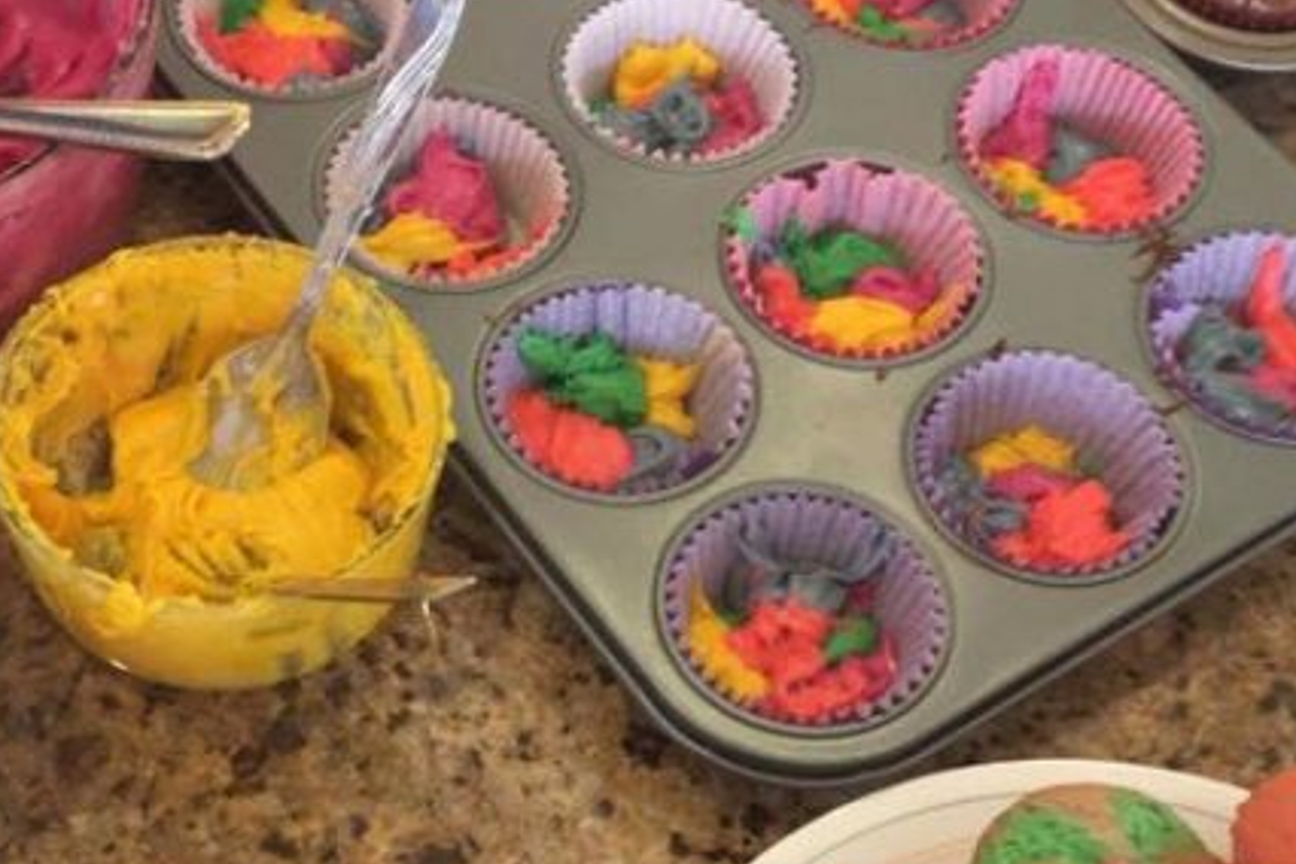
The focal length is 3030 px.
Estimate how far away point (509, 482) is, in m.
0.734
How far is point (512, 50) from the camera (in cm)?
81.1
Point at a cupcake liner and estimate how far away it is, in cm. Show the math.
Pixel: (810, 546)
Opposite edges: (676, 540), (944, 643)
Size in the image = √((944 - 676)² + (643 - 540)²) = 287 px
Physical size ≈ 7.0 cm
Depth = focal length × physical size / size in the image = 3030 × 7.0 / 287 = 73.9 cm
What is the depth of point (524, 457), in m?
0.741
